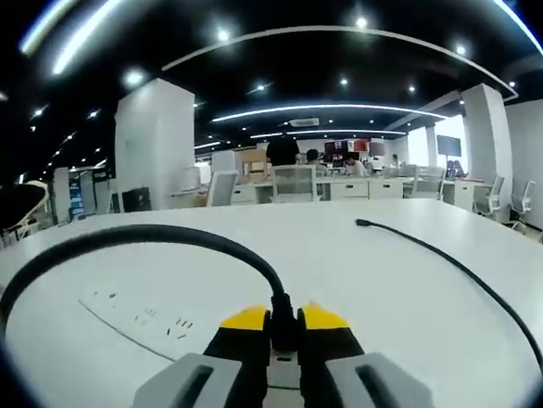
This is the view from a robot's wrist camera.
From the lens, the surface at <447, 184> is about 65.4 inches away.
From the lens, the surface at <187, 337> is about 4.5 inches away.
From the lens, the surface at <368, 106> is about 162.5 inches away.
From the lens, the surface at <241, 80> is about 133.4 inches away.
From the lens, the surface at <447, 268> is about 6.1 inches away.
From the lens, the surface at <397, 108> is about 154.4 inches away.
